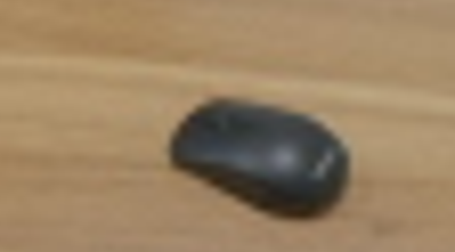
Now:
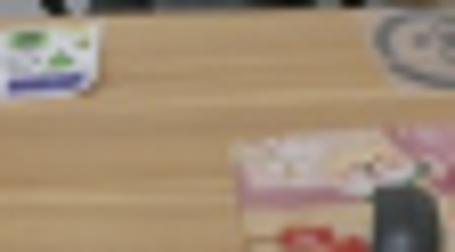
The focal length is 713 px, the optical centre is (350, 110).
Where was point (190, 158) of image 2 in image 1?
out of view
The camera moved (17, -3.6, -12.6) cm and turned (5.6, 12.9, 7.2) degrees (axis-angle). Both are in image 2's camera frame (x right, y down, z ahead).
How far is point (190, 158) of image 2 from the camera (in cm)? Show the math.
Match in image 1: out of view, so can't triangulate
Depth ≈ 65.9 cm
